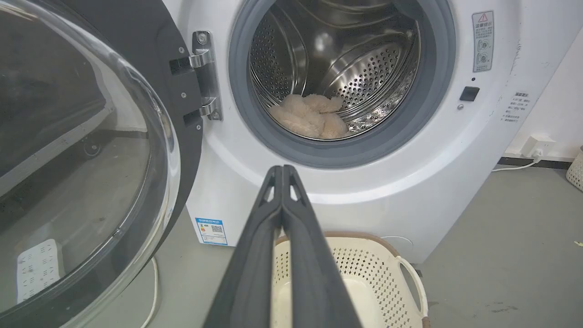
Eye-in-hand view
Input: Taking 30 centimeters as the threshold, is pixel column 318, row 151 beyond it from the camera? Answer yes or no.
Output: Yes
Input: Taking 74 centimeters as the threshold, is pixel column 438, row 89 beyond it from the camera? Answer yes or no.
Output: No
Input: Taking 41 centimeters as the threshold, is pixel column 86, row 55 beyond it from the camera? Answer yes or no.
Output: No
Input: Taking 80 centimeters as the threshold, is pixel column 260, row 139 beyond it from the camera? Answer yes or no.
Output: No
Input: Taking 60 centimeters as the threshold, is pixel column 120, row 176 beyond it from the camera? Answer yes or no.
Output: No
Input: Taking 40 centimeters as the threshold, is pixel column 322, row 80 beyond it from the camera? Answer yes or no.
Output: Yes
